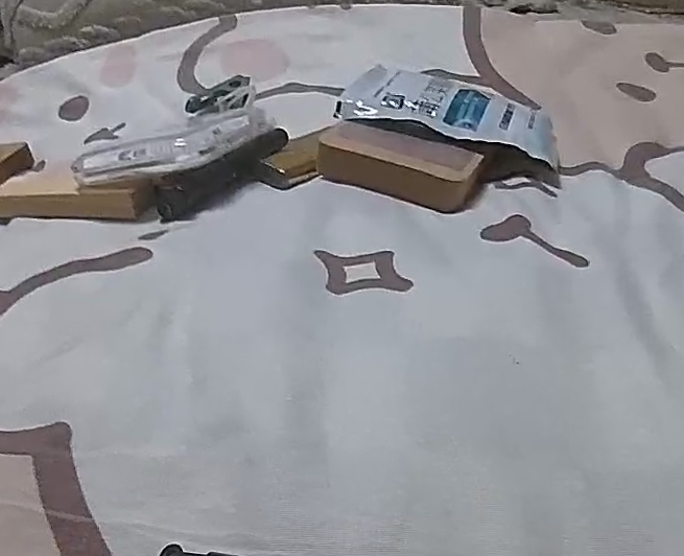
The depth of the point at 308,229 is 228 millimetres.
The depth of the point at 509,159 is 267 millimetres.
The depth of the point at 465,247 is 209 millimetres.
